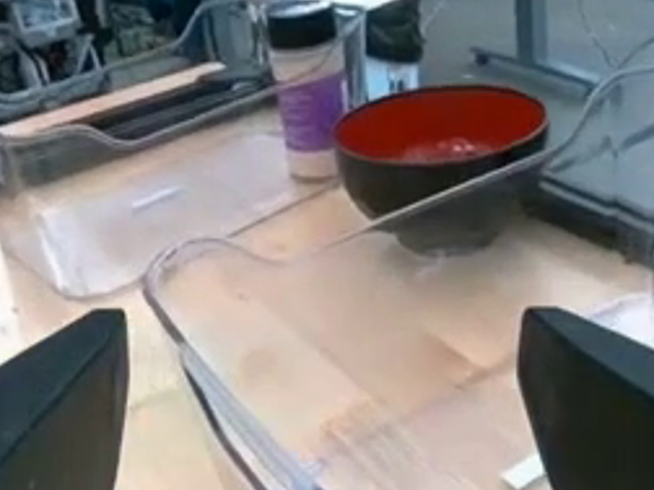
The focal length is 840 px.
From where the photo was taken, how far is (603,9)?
369.4 cm

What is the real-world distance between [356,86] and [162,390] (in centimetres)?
25.2

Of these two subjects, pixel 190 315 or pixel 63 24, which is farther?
pixel 63 24

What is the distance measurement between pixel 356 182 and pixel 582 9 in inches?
140.94

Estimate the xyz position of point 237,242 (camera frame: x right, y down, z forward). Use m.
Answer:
(-0.055, -0.002, 0.503)

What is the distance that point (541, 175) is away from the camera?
440mm

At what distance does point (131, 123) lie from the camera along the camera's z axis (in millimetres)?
675

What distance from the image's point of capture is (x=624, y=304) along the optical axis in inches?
15.77

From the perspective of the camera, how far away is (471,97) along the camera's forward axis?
494 millimetres

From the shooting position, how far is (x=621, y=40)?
10.815 ft

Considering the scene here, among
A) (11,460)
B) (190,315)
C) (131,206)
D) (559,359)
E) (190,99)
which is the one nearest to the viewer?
(11,460)

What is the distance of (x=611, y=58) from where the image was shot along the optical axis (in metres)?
3.143

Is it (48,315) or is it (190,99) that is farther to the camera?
(190,99)

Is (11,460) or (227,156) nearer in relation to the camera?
(11,460)

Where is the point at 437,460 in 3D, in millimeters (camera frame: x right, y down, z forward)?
(40, 81, 329)

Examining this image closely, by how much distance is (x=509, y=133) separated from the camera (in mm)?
470

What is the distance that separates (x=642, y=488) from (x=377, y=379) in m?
0.294

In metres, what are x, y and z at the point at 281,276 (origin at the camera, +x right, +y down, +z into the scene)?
(-0.026, 0.017, 0.464)

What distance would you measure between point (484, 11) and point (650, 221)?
3.545 metres

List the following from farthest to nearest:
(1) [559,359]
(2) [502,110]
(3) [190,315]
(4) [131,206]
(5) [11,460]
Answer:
(4) [131,206], (2) [502,110], (3) [190,315], (1) [559,359], (5) [11,460]

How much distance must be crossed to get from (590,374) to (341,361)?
0.301m

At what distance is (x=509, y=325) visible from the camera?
39.8 cm

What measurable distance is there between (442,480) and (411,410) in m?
0.040
